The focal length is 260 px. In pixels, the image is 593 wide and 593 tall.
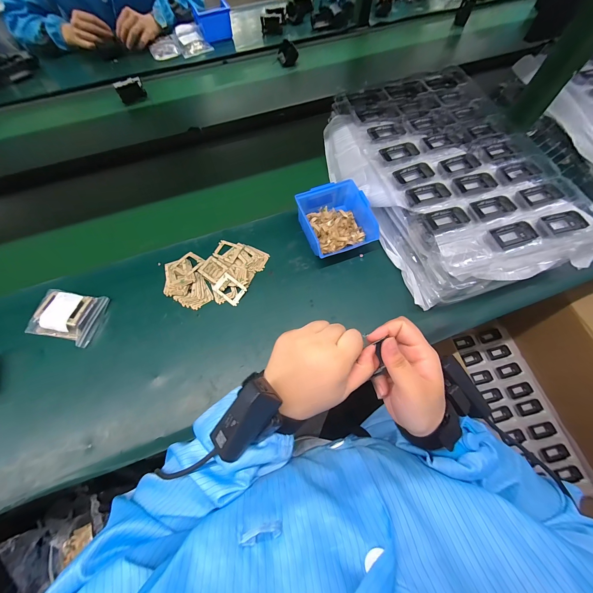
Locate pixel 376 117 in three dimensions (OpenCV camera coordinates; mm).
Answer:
(172, -385, 557)

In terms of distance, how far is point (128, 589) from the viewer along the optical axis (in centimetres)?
18.7

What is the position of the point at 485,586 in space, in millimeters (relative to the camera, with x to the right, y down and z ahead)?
(126, 193, 172)

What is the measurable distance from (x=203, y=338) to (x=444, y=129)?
24.62 inches

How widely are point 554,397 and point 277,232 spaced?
0.871m

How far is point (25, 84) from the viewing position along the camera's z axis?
30.34 inches

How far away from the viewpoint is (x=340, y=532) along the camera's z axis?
0.658 ft

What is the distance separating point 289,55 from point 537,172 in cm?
73.8

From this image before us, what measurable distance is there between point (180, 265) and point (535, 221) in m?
0.616

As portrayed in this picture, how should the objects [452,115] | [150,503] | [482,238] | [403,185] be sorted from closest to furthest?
[150,503] < [482,238] < [403,185] < [452,115]

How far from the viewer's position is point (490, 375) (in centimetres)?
82.4

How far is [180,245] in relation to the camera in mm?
519

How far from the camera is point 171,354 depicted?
0.434 metres

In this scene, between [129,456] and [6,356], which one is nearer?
[129,456]

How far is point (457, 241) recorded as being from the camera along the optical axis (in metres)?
0.420

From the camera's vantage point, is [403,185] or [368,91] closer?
[403,185]

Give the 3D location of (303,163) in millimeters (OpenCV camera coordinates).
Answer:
(21, -381, 742)

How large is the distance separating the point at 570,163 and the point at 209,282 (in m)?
0.825

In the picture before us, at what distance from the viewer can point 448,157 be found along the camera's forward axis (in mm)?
500

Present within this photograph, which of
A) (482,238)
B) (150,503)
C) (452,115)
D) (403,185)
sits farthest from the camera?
(452,115)

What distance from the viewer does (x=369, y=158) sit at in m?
0.509

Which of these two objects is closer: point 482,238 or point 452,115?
point 482,238

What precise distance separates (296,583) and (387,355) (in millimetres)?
182
